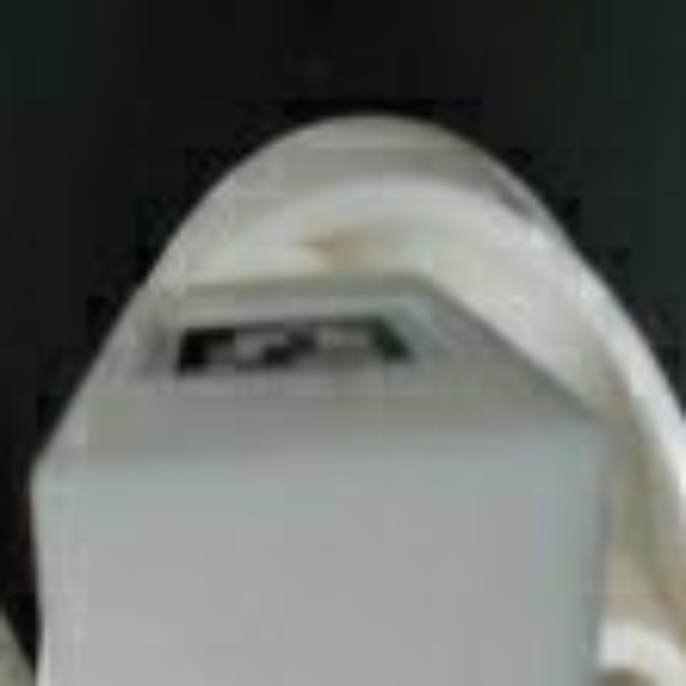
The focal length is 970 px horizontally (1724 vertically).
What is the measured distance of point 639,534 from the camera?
0.518 ft

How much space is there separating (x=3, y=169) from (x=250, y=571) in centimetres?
10.7

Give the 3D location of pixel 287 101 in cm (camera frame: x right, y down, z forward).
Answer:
(-0.9, -2.2, 15.8)

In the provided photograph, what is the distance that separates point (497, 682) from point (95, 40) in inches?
4.21

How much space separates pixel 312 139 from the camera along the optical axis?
0.509 feet

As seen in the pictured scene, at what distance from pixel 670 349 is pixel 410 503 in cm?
11.1

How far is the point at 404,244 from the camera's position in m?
0.135

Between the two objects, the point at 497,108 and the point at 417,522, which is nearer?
the point at 417,522

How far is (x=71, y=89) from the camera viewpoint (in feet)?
0.512

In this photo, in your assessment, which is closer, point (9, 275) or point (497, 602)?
point (497, 602)

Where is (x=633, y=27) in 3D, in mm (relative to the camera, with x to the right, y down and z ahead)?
(45, -28, 159)

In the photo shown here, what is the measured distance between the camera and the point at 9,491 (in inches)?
6.51

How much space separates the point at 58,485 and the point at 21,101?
101 mm

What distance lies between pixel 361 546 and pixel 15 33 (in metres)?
0.109

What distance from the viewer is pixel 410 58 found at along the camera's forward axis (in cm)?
15.8

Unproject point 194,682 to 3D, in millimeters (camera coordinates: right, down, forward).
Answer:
(-10, 13, 67)

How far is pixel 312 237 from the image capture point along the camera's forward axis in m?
0.120

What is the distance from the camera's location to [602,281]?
16.5 centimetres

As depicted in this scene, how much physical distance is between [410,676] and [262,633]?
1.1 cm

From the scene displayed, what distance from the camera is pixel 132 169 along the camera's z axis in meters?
0.158
